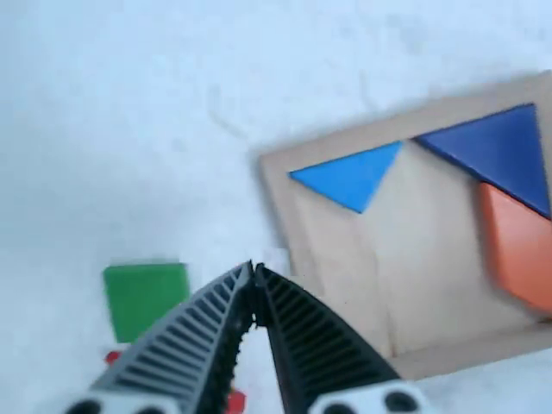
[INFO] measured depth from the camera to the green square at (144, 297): 171 mm
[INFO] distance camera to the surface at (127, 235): 172 mm
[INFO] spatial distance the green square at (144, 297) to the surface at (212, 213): 47 mm
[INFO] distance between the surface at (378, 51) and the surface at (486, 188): 72 mm
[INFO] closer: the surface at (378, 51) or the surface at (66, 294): The surface at (378, 51)
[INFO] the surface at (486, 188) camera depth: 163 mm
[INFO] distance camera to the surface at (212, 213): 170 mm
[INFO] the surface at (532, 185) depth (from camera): 159 mm
